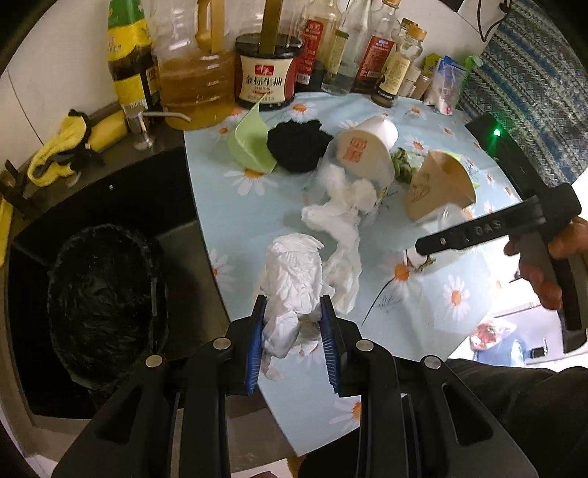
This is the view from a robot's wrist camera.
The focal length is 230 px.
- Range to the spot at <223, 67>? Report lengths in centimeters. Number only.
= 20.9
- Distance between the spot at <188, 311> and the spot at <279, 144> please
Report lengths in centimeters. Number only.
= 30.4
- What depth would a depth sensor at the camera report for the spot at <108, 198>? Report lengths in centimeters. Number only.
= 25.2
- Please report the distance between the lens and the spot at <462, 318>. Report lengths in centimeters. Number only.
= 22.8
